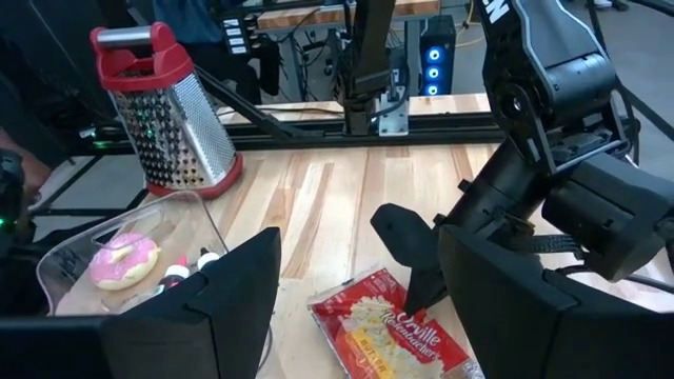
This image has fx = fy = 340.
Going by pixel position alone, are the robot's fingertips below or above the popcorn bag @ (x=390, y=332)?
The robot's fingertips appear above the popcorn bag @ (x=390, y=332) in the camera image.

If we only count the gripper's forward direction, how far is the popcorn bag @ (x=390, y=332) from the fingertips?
Roughly 179 millimetres.

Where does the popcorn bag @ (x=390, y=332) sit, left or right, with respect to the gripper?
I'd say right.

